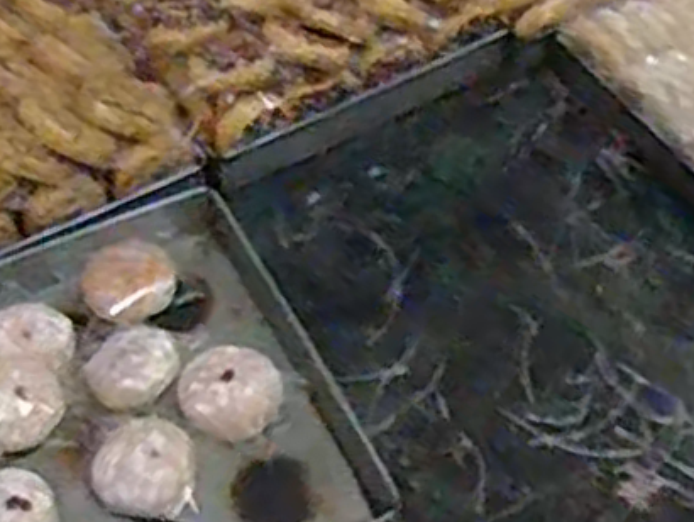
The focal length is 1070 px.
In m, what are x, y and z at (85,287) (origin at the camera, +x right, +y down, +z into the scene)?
(-0.273, 0.028, 1.103)

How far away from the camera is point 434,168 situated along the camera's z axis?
4.002 feet

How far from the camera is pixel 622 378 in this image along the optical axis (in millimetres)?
1075

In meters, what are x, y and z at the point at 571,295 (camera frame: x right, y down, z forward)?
(0.231, 0.036, 1.133)

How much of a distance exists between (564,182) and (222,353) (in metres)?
0.45

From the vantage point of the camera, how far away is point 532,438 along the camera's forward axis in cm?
103.5

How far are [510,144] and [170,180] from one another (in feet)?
1.30

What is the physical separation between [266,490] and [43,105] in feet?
1.42

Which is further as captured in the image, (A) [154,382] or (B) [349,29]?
(B) [349,29]

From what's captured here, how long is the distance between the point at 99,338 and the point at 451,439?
0.36 meters

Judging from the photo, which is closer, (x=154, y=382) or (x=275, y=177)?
(x=154, y=382)

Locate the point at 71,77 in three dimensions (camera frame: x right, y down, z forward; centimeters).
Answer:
(-28.0, -18.7, 107.0)

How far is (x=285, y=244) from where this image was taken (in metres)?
1.16

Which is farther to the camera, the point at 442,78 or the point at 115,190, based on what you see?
the point at 442,78

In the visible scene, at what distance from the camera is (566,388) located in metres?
1.07

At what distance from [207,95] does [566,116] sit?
0.44m

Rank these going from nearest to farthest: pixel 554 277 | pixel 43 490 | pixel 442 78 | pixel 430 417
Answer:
pixel 43 490, pixel 430 417, pixel 554 277, pixel 442 78

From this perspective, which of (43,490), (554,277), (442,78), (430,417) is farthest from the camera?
(442,78)

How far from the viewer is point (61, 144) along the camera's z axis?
3.436 ft

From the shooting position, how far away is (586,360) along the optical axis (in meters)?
1.09

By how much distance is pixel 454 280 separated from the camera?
44.75 inches

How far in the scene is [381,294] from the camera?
1.12m

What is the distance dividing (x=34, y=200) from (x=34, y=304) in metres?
0.10
